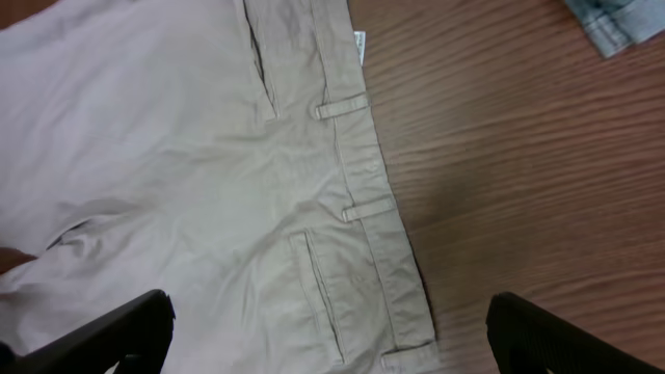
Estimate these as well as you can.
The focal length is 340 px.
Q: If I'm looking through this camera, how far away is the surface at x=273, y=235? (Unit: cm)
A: 36.6
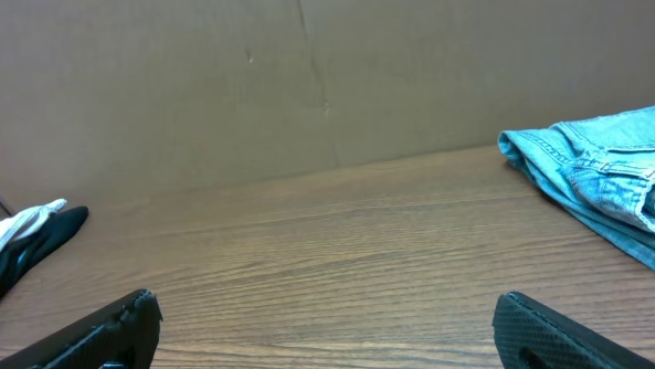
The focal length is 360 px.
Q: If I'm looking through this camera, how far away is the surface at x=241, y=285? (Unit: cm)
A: 41.8
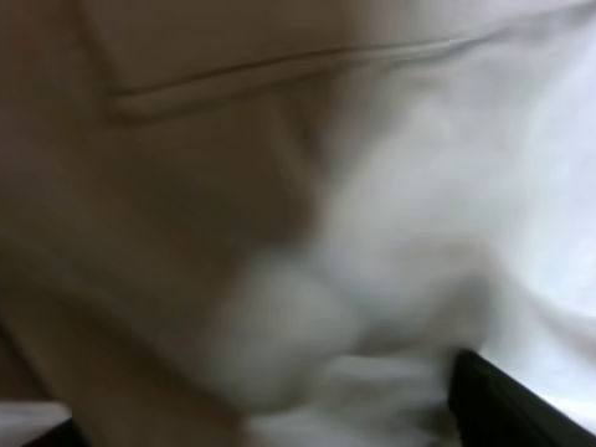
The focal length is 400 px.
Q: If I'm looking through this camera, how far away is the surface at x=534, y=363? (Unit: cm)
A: 9.0
